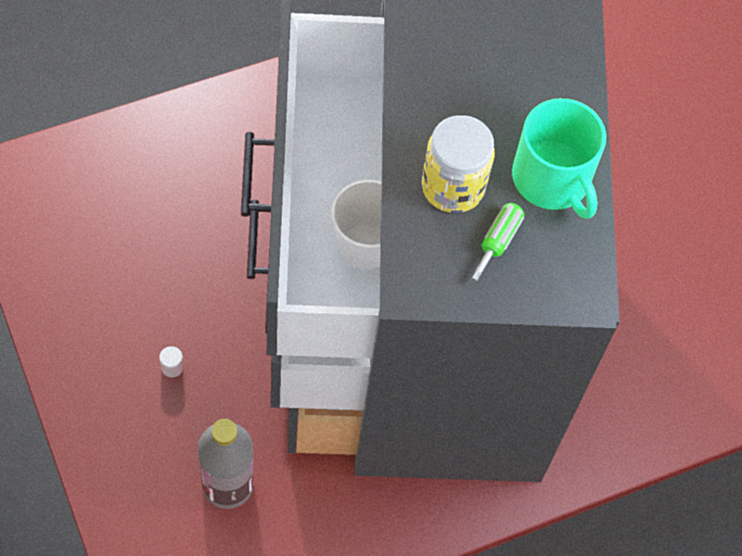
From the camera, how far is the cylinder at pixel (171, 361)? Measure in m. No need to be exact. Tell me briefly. Its depth is about 2.2 m.
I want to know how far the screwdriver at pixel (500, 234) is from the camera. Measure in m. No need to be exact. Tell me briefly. Roughly 1.7 m from the viewpoint.
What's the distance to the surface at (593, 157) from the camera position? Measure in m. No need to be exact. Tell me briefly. About 1.8 m from the camera.
